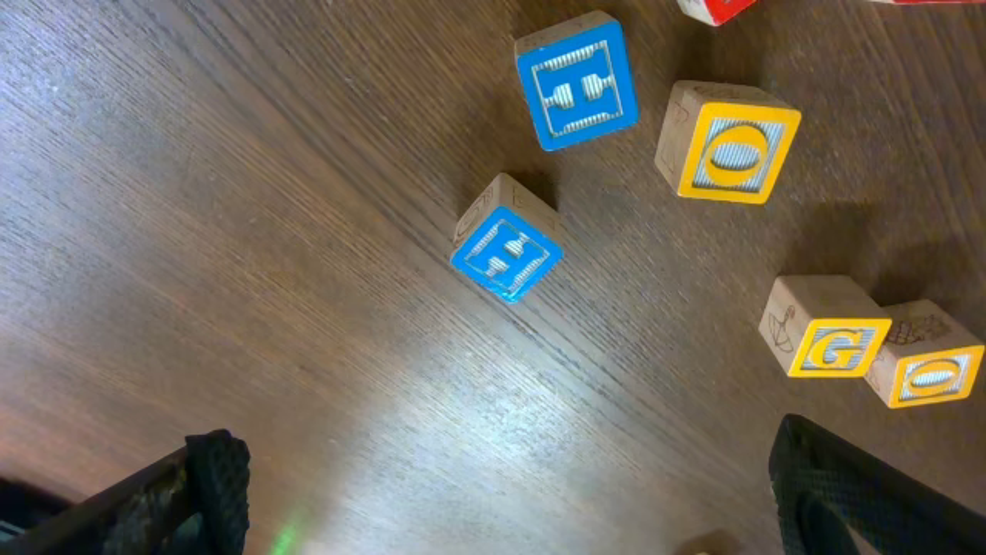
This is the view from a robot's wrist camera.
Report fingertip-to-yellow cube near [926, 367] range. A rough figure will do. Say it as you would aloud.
two hundred one millimetres

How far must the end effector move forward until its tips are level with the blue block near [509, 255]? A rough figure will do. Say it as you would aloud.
ninety-one millimetres

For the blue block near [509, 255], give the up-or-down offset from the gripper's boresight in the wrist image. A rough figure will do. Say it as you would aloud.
two millimetres up

